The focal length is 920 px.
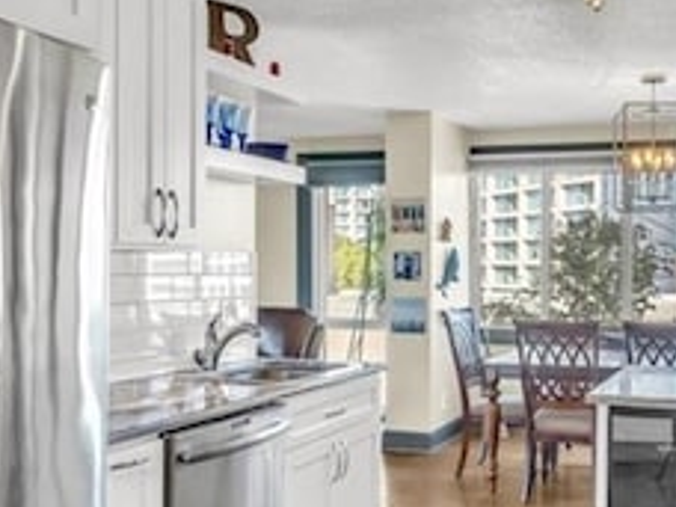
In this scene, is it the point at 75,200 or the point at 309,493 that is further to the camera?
the point at 309,493

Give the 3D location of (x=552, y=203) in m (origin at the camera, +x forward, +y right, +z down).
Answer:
(7.01, 1.70, -0.40)

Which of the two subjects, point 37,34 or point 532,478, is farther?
point 532,478

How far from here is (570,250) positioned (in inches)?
272

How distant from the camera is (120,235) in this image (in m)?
2.90

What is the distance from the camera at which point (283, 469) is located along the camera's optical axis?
3.24 m

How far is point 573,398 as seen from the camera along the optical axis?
514 centimetres

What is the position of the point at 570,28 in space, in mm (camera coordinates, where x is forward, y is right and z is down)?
(4031, 1058, -1016)

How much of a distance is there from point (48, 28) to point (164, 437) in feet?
3.71

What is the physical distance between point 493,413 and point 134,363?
2778mm

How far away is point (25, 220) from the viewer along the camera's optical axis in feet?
6.42

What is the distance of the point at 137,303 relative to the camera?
11.5 ft

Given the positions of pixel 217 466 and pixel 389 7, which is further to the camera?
pixel 389 7

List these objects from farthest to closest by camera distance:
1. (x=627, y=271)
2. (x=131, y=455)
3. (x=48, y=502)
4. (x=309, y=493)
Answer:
(x=627, y=271)
(x=309, y=493)
(x=131, y=455)
(x=48, y=502)

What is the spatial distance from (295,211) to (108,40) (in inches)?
184

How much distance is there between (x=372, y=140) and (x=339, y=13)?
3208 millimetres

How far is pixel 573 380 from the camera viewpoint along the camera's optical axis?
5.11 m

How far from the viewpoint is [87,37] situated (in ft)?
7.69

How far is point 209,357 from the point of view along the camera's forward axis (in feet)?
12.2

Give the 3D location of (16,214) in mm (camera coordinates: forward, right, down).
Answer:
(1931, -612, -75)

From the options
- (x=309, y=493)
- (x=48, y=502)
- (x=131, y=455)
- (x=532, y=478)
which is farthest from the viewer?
(x=532, y=478)

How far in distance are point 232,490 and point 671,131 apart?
4821 millimetres

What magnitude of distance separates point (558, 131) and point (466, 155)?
734mm
